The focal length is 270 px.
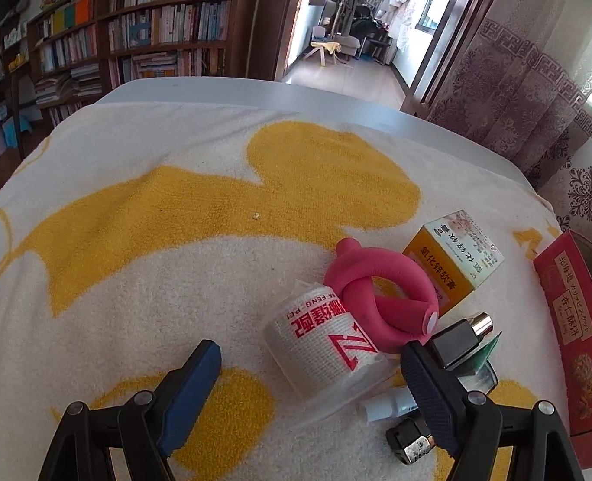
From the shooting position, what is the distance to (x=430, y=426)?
0.066 metres

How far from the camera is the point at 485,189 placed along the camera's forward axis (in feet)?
0.892

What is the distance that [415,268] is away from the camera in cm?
11.9

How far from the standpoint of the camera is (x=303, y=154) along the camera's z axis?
230 millimetres

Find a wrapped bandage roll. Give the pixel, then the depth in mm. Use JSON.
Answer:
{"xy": [323, 347], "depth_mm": 90}

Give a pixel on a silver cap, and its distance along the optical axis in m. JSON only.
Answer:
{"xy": [482, 324], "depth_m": 0.127}

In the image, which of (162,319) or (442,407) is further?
(162,319)

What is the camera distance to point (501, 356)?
0.432ft

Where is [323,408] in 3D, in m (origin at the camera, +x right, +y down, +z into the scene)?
(0.011, 0.069, 0.093)

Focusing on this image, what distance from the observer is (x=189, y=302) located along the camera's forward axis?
12.9cm

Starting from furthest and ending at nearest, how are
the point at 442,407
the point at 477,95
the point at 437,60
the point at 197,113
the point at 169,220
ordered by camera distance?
1. the point at 437,60
2. the point at 477,95
3. the point at 197,113
4. the point at 169,220
5. the point at 442,407

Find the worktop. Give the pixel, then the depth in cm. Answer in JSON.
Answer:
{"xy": [393, 115], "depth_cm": 36.4}

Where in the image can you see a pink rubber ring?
[382,289]

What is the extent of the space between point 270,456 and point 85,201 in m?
0.211

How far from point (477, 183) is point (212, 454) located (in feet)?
1.197

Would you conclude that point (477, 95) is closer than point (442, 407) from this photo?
No

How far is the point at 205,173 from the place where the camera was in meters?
0.193

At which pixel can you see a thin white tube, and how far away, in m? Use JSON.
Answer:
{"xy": [388, 407], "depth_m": 0.097}

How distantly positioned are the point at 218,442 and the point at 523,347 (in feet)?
0.717

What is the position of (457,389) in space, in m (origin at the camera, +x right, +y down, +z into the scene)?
(0.054, 0.048, 0.066)

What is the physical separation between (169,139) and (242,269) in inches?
6.36

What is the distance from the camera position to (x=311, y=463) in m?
0.087
